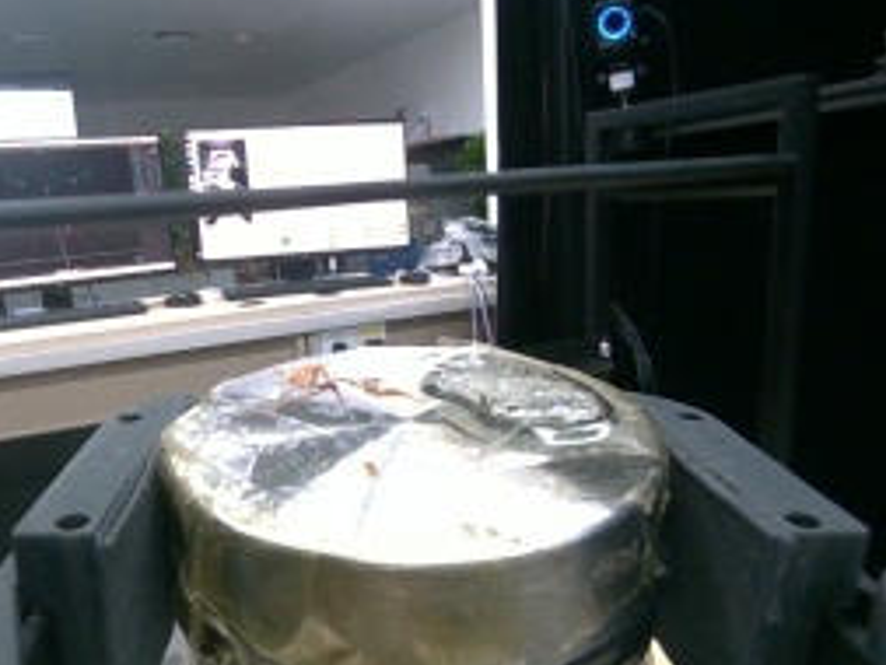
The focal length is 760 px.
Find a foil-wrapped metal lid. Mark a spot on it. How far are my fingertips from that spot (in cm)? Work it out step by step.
Where the fingertips would meet: at (406, 443), depth ≈ 11.4 cm
Foil-wrapped metal lid: at (418, 488), depth ≈ 7.7 cm
Ahead = object depth - fingertip depth = 7.7 - 11.4 = -3.7 cm
Right of the fingertips ≈ -0.2 cm
Down from the fingertips ≈ 0.2 cm
Distance = √(ahead² + right² + down²) = √((-3.7)² + (-0.2)² + 0.2²) = 3.7 cm
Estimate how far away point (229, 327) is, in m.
1.539
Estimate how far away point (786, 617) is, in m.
0.071
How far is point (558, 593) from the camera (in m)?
0.069
